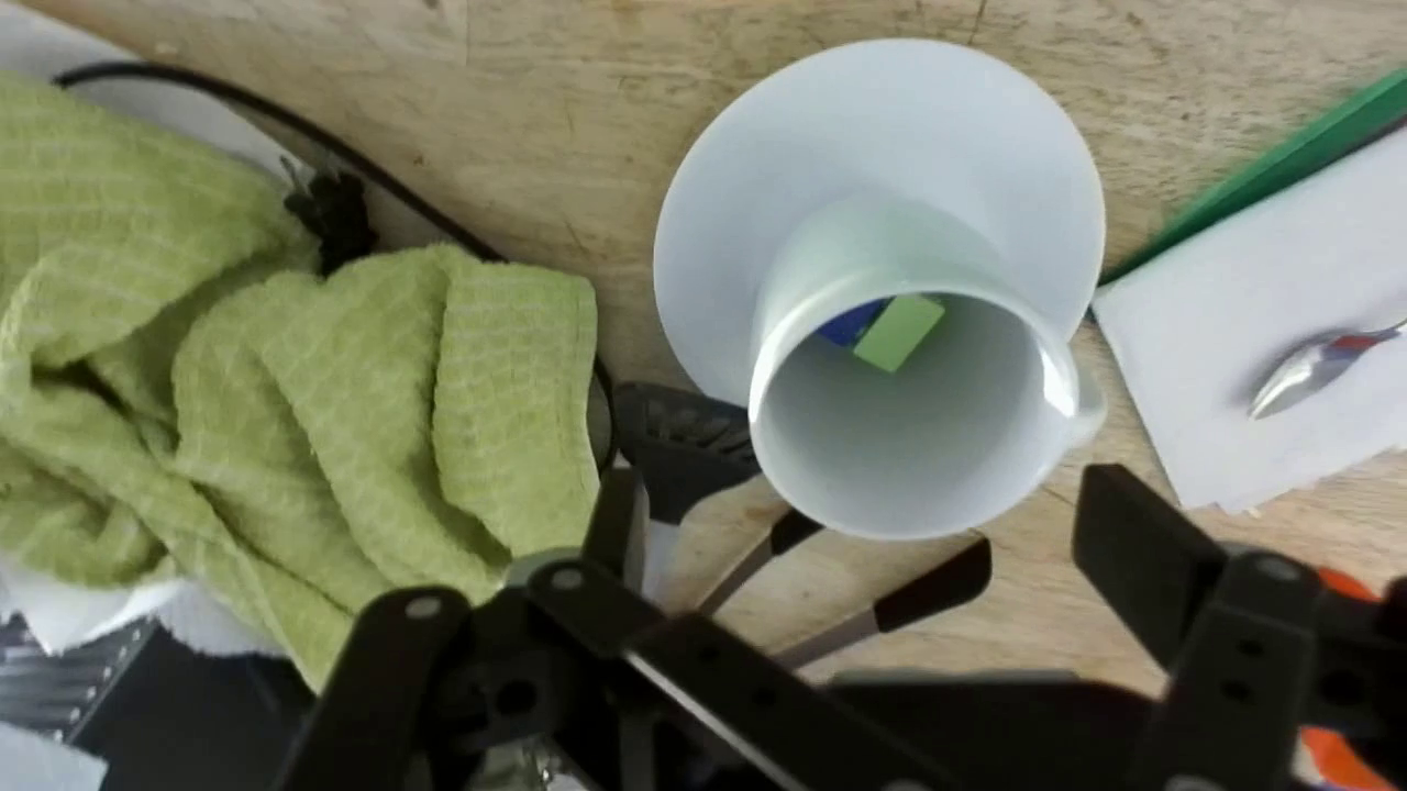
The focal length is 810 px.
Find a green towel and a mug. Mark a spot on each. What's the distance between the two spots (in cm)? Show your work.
Green towel: at (290, 435), depth ≈ 30.2 cm
Mug: at (906, 452), depth ≈ 28.3 cm
Gap in the image plane ≈ 22.6 cm
Depth gap = 30.2 - 28.3 = 1.9 cm
Total distance = √(gap in the image plane² + depth gap²) = √(22.6² + 1.9²) = 22.7 cm
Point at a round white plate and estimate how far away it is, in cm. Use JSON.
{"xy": [906, 117], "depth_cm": 27.9}
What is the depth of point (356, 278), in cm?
30.0
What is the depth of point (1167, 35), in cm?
27.3
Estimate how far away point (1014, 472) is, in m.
0.24
